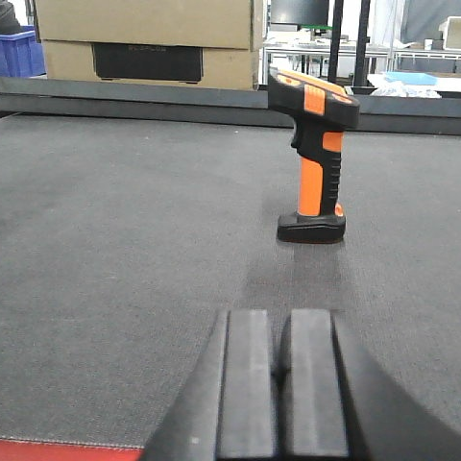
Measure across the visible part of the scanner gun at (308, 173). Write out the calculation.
Real size ≈ 17.6 cm
Edge pixels: (304, 242), (315, 78)
Apparent size = √((315 - 304)² + (242 - 78)²) = 164 px
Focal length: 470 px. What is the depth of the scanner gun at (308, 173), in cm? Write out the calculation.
Depth = focal length · real size / apparent size = 470 · 17.6 / 164 = 50.4 cm
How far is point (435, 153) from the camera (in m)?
0.923
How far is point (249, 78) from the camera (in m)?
1.108
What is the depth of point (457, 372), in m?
0.346
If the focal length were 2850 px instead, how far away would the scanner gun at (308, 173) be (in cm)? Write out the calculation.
Depth = focal length · real size / apparent size = 2850 · 17.6 / 164 = 305.9 cm
